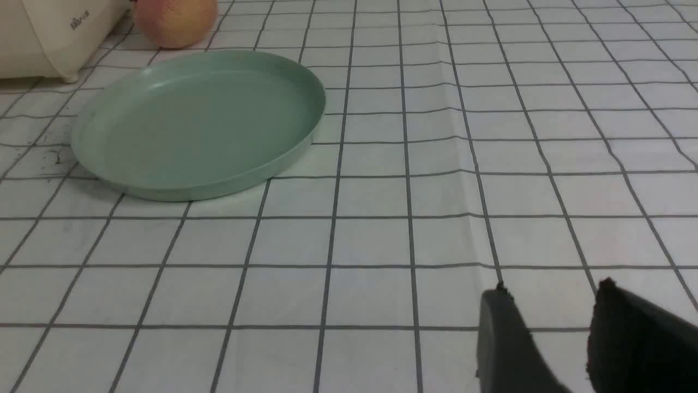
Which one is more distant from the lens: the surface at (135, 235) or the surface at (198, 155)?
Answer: surface at (198, 155)
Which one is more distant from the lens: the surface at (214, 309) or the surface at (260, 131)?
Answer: surface at (260, 131)
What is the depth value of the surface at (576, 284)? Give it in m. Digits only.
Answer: 0.259
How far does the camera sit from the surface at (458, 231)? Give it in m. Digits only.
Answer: 0.292
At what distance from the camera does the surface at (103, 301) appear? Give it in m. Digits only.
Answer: 0.269
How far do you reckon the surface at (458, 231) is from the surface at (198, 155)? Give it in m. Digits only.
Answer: 0.191
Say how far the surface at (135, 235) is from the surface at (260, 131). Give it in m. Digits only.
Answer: 0.118
